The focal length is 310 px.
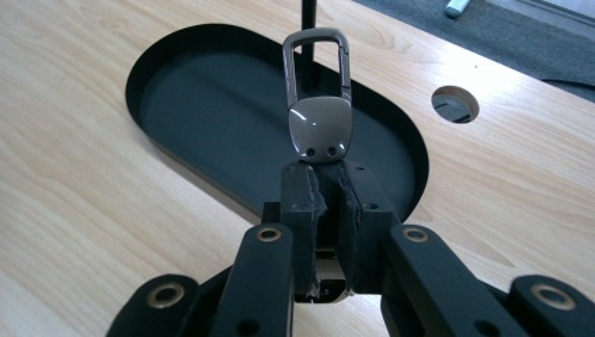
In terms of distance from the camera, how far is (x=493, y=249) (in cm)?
25.6

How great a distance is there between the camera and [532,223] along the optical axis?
26.6cm

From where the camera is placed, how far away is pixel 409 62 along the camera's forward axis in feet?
1.14

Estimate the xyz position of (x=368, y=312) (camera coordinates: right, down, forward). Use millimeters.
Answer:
(55, 111, 234)

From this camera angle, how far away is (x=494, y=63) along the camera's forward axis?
1.147ft

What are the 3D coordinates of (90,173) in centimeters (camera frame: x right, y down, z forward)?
(-19.0, 0.5, 27.9)

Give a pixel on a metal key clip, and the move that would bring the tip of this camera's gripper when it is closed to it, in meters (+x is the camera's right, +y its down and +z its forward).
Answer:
(319, 120), offset (-0.001, -0.024, -0.002)

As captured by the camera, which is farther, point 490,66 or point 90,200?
point 490,66

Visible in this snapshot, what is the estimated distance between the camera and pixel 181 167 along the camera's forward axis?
283mm

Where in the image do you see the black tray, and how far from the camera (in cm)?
(176, 106), 31.2 cm

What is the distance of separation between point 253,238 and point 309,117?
0.179 feet

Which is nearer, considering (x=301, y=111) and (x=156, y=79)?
(x=301, y=111)

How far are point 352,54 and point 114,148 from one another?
10.69 inches

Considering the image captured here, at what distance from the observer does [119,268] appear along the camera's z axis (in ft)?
0.80

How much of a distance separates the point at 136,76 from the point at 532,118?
1.339 feet

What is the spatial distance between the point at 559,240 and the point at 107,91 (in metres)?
0.45

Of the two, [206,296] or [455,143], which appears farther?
[455,143]

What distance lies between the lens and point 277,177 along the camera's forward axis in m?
0.28

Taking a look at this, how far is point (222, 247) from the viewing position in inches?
9.94
